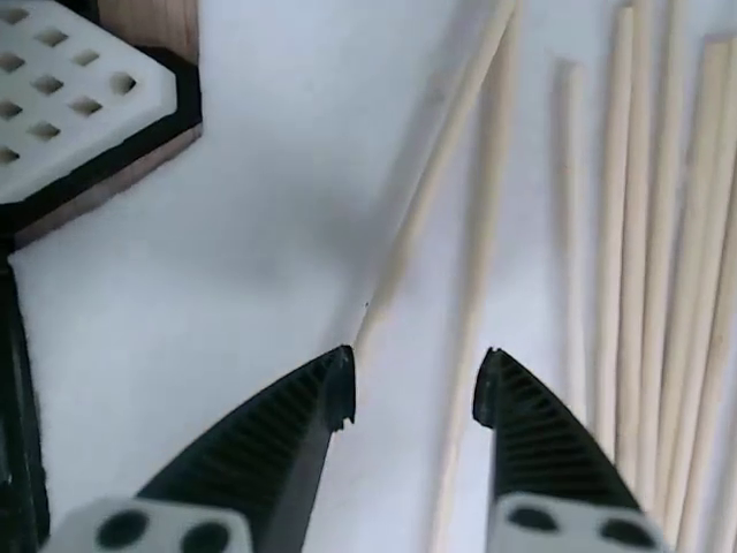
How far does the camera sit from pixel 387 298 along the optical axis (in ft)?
0.542

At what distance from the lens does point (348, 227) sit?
15.9cm

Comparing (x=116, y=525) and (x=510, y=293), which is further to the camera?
(x=510, y=293)

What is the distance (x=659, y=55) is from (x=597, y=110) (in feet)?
0.080

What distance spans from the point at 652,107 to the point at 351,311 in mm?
112

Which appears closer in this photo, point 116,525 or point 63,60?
point 116,525

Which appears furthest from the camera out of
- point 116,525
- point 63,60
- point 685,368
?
point 685,368

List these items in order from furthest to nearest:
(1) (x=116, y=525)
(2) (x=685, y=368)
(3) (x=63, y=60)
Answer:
1. (2) (x=685, y=368)
2. (3) (x=63, y=60)
3. (1) (x=116, y=525)

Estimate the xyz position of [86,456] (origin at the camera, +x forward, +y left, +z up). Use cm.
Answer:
(16.4, 8.6, -5.9)

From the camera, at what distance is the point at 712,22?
158mm

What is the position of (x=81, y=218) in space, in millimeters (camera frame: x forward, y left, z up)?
(150, 80, 14)

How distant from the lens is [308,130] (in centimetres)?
15.2

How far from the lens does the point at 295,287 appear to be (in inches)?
6.35

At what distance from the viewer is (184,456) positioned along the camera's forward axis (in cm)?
9.0

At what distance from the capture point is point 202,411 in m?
0.166

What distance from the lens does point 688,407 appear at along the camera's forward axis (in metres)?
0.184

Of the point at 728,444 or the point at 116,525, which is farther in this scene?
the point at 728,444

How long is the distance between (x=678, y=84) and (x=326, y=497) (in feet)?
0.568

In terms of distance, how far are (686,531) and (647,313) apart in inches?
3.52

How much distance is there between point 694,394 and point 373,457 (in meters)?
0.114

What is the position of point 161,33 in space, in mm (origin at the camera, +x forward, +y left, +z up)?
(141, 54, 63)

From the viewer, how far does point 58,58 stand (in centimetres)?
12.8

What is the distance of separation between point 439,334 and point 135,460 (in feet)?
0.345
